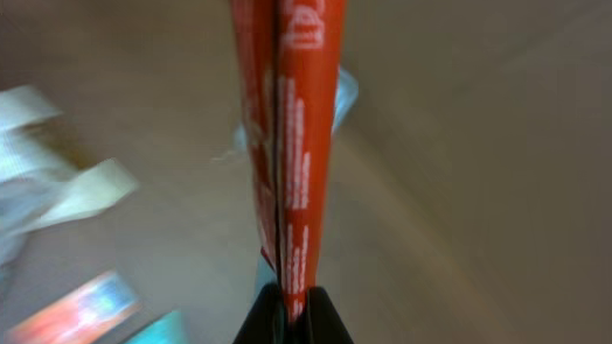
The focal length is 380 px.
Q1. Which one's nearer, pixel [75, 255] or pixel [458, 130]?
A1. pixel [75, 255]

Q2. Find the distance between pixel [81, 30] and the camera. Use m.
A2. roughly 0.471 metres

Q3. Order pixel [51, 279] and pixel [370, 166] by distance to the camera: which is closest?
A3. pixel [51, 279]

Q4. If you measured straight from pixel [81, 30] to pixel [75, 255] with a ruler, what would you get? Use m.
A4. roughly 0.285 metres

